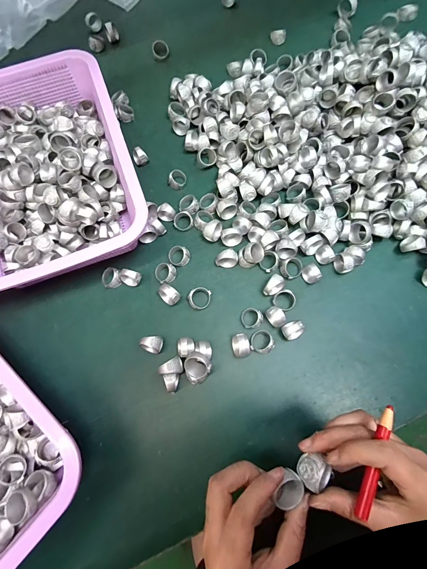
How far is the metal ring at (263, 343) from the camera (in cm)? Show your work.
Edges: (249, 341), (274, 341)
Physical span ≈ 2.8 cm
Apparent span = 274 - 249 = 25 px
Focal length ≈ 310 px
Depth = focal length * physical span / apparent span = 310 * 2.8 / 25 = 34.7 cm
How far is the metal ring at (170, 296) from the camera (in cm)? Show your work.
Edges: (160, 285), (177, 303)
Physical span ≈ 2.9 cm
Apparent span = sqrt((177 - 160)^2 + (303 - 285)^2) = 25 px
Depth = focal length * physical span / apparent span = 310 * 2.9 / 25 = 36.0 cm
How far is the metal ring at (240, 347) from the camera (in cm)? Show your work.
Edges: (241, 333), (241, 358)
Physical span ≈ 2.8 cm
Apparent span = 358 - 333 = 25 px
Depth = focal length * physical span / apparent span = 310 * 2.8 / 25 = 34.7 cm
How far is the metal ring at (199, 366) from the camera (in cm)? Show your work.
Edges: (195, 351), (195, 384)
Physical span ≈ 3.7 cm
Apparent span = 384 - 351 = 33 px
Depth = focal length * physical span / apparent span = 310 * 3.7 / 33 = 34.8 cm
